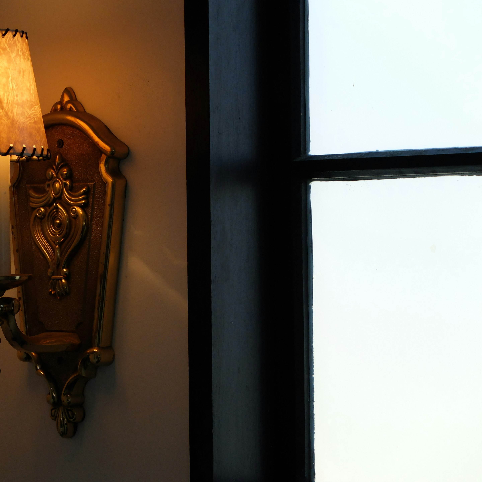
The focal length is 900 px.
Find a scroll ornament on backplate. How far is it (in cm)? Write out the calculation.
Pixel: (58, 222)
Opposite edges: (58, 154), (58, 297)
Apparent size = 297 - 154 = 143 px
Real size ≈ 13.6 cm
Depth = focal length * real size / apparent size = 900 * 13.6 / 143 = 85.6 cm
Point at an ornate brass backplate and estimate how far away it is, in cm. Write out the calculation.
Pixel: (69, 252)
Opposite edges: (64, 435), (71, 90)
Apparent size = sqrt((71 - 64)^2 + (435 - 90)^2) = 345 px
Real size ≈ 32.6 cm
Depth = focal length * real size / apparent size = 900 * 32.6 / 345 = 85.0 cm
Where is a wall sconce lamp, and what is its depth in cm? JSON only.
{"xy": [31, 211], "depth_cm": 87.5}
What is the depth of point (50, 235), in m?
0.858
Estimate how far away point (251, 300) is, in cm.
80.9
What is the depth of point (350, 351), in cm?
82.0
